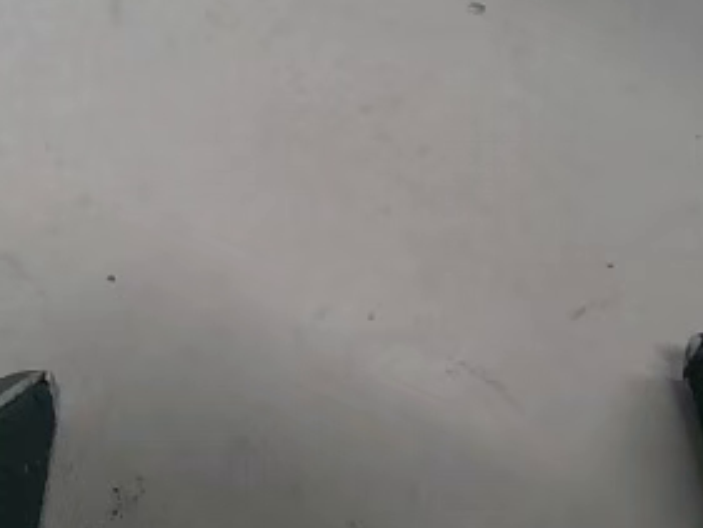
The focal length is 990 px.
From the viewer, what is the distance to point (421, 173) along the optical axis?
0.126 meters

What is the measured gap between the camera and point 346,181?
4.94 inches

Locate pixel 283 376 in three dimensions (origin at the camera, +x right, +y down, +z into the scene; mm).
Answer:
(-7, 12, 108)

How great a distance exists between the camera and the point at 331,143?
12.9 cm

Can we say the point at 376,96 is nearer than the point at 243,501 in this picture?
No

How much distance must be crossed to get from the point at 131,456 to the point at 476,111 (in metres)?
0.064

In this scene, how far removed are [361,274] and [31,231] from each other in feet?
0.136

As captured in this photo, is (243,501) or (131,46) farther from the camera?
(131,46)

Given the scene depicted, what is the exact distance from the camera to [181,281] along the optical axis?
0.116 metres

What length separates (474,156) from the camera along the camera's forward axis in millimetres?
128

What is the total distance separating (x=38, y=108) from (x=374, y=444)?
0.222 feet

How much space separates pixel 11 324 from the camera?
4.42 inches

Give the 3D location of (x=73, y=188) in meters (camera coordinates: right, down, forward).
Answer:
(-0.035, -0.010, 0.125)

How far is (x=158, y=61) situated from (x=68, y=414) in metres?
0.056

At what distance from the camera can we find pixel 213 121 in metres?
0.132

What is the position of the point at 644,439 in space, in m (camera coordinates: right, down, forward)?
(0.029, 0.018, 0.100)

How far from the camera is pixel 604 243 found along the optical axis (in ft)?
0.391

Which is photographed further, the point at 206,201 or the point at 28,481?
the point at 206,201

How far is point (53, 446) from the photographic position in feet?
0.324

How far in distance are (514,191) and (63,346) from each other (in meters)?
0.057
